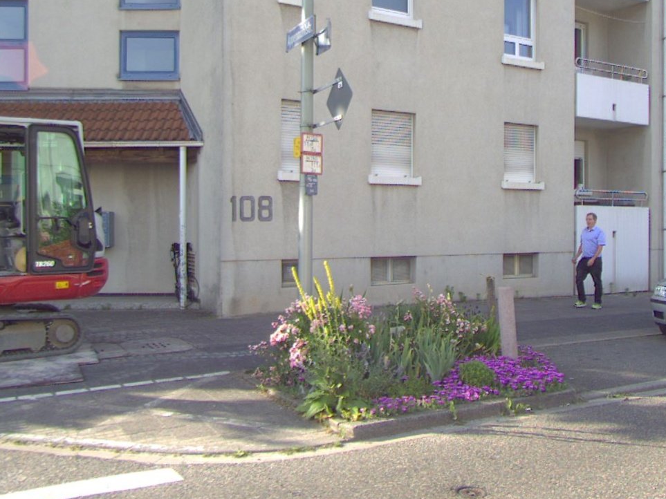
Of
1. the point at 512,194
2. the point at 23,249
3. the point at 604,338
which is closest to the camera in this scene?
the point at 23,249

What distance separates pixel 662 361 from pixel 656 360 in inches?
2.2

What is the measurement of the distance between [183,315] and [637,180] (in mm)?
11147

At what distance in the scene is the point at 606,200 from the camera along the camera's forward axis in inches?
596

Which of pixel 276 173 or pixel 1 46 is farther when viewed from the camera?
pixel 1 46

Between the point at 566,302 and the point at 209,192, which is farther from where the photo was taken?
the point at 566,302

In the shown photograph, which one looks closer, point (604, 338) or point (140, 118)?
point (604, 338)

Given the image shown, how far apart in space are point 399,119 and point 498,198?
2.70 meters

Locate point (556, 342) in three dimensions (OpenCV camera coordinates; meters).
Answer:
(2.86, 1.14, 8.80)

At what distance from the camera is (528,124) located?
14.0 metres

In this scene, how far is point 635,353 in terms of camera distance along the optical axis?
26.7ft

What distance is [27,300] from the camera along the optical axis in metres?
7.40

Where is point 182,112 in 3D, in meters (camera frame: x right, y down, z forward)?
(-2.65, -2.32, 11.82)

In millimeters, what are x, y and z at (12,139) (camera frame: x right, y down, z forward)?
(-3818, -1258, 8029)

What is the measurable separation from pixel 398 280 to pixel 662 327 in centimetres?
435

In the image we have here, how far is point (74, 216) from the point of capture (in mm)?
7429

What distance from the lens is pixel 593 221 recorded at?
12402 mm

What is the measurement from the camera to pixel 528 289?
13.9 metres

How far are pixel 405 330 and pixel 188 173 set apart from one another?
5845mm

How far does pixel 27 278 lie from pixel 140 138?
4.42 meters

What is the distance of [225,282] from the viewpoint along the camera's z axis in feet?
34.8

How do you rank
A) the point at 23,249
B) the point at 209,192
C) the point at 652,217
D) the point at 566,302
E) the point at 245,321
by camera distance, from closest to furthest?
the point at 23,249
the point at 245,321
the point at 209,192
the point at 566,302
the point at 652,217

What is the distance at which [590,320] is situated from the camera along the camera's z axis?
413 inches
